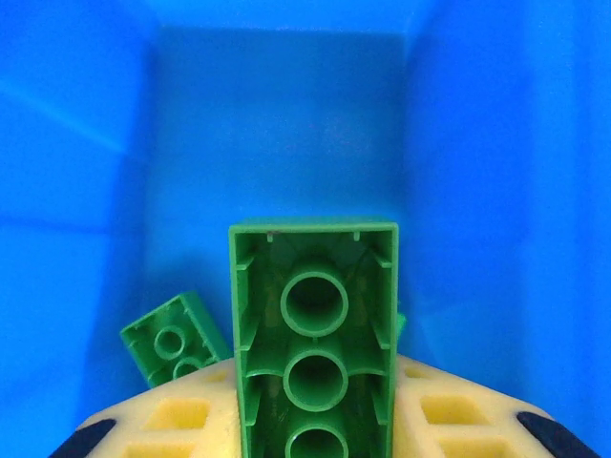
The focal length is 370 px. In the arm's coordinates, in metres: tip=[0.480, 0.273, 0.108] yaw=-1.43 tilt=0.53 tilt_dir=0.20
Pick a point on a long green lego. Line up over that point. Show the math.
Long green lego: pixel (312, 324)
Where the gripper would land: (315, 375)
Offset right in the picture ≈ 0.000 m
Offset up in the picture ≈ 0.016 m
Picture right, in the arm's axes = (cos(yaw), sin(yaw)) = (cos(-1.43), sin(-1.43)) = (0.140, -0.990)
Picture up, in the arm's axes = (-sin(yaw), cos(yaw)) = (0.990, 0.140)
Move = offset right × picture right + offset up × picture up = 0.000 × (0.140, -0.990) + 0.016 × (0.990, 0.140) = (0.016, 0.002) m
Target = tip + move = (0.480, 0.273) + (0.016, 0.002) = (0.496, 0.275) m
Length of the move = √(0.016² + 0.002²) = 0.016 m
Lined up already (within 0.02 m)? 0.016 < 0.02, so yes
